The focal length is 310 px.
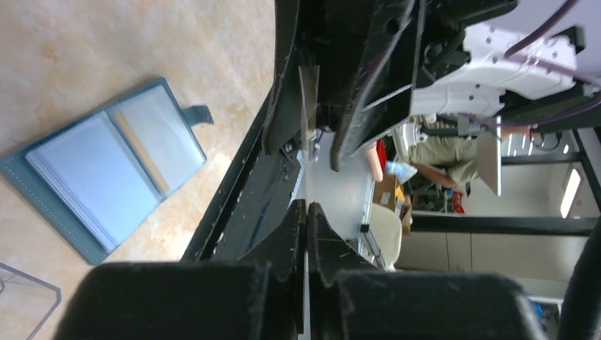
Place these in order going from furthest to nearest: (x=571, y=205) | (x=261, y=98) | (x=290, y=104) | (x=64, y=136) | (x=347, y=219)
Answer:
(x=571, y=205) > (x=347, y=219) > (x=261, y=98) > (x=64, y=136) > (x=290, y=104)

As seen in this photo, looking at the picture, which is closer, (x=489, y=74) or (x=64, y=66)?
(x=64, y=66)

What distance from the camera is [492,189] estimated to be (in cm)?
105.5

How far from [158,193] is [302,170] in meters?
0.327

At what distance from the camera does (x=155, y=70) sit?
31.1 cm

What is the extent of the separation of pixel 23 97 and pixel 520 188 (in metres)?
5.521

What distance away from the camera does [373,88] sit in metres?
0.178

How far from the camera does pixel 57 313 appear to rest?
224 mm

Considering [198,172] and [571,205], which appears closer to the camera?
[198,172]

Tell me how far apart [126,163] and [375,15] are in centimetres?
23.3

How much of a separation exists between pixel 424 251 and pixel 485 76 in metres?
4.535

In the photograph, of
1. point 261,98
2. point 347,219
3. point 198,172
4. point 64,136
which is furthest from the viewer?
point 347,219

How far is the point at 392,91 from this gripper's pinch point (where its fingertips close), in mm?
95

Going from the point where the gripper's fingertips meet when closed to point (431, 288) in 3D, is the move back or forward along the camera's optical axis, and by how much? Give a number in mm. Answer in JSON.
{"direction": "back", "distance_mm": 117}

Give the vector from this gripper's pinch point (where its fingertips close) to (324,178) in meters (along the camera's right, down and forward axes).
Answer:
(0.041, -0.001, 0.532)

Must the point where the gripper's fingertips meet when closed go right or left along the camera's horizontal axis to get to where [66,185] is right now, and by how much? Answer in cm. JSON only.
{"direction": "left", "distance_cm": 17.5}

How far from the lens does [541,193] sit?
4.407 meters

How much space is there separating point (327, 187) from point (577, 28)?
485mm

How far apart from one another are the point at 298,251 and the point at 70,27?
27.7 cm

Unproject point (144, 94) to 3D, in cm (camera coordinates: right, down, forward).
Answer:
(-15.2, -7.1, 28.7)

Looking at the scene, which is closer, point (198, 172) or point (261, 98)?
point (198, 172)

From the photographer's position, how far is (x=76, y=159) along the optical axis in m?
0.230

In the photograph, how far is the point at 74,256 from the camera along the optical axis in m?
0.236

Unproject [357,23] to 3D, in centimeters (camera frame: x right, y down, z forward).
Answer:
(3.3, -9.3, 19.4)

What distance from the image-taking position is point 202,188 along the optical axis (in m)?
0.363

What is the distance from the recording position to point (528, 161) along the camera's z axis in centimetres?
456.5

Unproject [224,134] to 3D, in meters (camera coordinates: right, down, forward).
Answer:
(-0.107, -0.047, 0.403)
